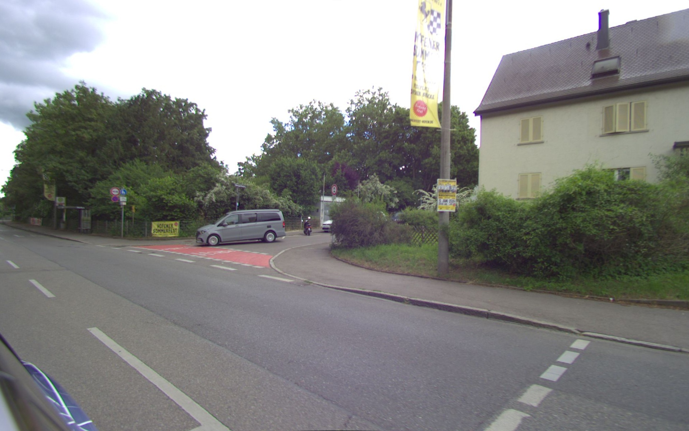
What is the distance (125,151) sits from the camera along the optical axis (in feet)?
110

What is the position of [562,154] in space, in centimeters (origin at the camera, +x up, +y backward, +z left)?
(288, -1791, -1119)

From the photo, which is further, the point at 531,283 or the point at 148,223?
the point at 148,223

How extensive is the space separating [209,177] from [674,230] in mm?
24805

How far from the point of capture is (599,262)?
810 centimetres

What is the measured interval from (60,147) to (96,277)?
3047 cm

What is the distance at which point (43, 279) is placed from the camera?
9720 mm

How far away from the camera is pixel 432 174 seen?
159 feet

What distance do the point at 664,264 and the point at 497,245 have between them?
3.29 m

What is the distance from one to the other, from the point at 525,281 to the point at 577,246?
1.31 meters

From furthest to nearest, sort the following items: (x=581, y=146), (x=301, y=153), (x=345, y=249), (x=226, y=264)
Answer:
(x=301, y=153)
(x=581, y=146)
(x=345, y=249)
(x=226, y=264)

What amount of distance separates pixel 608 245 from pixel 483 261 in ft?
9.78

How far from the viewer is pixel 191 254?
17484 millimetres

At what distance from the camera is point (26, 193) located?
51.7 metres

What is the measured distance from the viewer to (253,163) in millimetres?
65439

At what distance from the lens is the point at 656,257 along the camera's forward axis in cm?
776

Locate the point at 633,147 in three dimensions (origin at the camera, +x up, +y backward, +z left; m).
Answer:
(2.94, -16.12, -13.25)

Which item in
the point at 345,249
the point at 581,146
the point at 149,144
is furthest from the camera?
the point at 149,144

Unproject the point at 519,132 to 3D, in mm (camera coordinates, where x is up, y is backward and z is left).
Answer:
(4280, -19302, -9719)

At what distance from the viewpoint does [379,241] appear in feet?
45.8

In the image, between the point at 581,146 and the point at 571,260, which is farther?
the point at 581,146

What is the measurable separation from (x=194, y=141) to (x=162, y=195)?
1563 cm

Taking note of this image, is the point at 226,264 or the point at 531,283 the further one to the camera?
the point at 226,264
